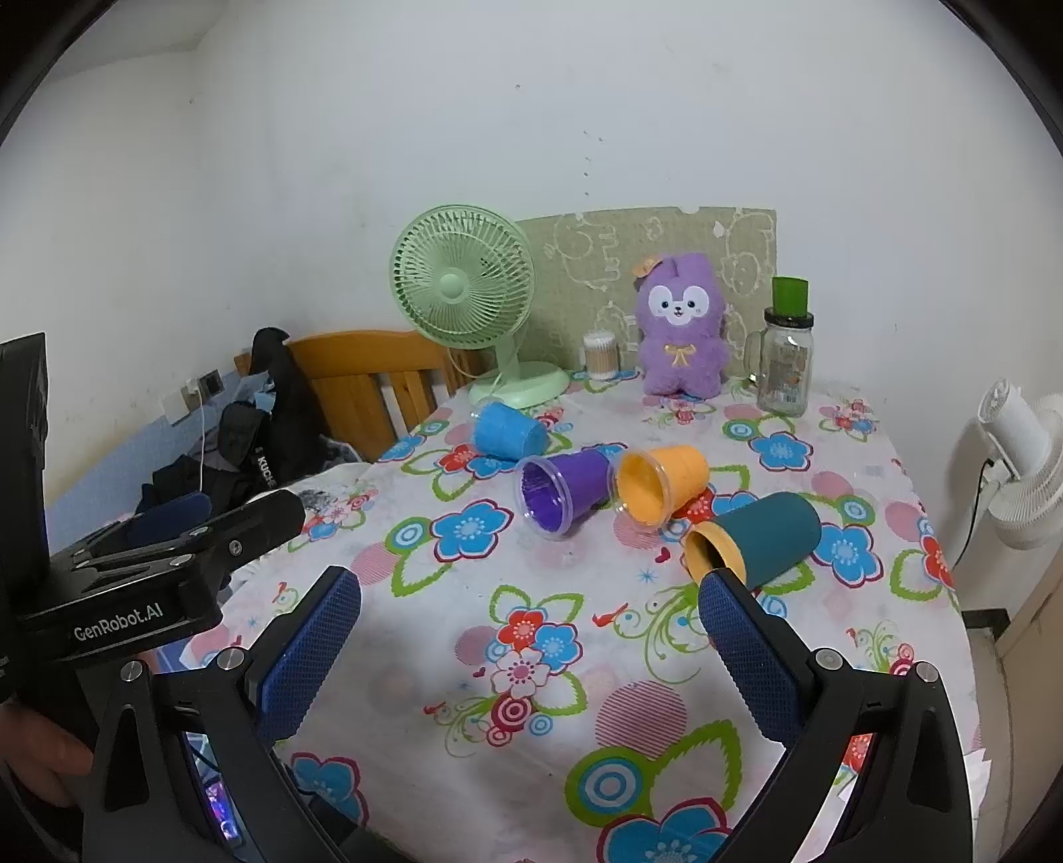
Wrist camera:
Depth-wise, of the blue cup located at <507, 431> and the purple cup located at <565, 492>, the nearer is the purple cup.
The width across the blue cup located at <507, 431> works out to 6 centimeters.
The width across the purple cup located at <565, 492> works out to 9 centimeters.
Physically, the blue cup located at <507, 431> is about 9 centimeters in length.
